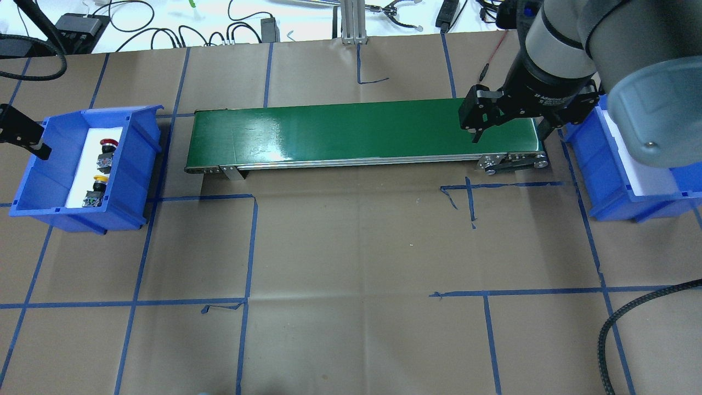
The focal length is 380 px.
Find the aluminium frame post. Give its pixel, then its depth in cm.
(352, 12), 97.4 cm
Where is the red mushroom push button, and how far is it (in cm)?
(109, 146), 89.9 cm
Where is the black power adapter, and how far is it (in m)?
(270, 33), 1.204 m
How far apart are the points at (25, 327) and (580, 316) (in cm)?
113.0
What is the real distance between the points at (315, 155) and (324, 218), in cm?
14.2
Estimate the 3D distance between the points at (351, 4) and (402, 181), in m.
0.463
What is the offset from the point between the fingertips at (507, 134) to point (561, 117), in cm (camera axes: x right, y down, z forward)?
4.8, -1.4, -5.1
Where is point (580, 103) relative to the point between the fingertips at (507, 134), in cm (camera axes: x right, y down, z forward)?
4.9, -2.2, -8.9
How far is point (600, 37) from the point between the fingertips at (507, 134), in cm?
27.9
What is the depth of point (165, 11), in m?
1.292
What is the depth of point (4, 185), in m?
0.946
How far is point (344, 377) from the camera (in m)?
0.722
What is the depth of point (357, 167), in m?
0.907
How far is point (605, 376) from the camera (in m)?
0.709
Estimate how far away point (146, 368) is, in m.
0.751
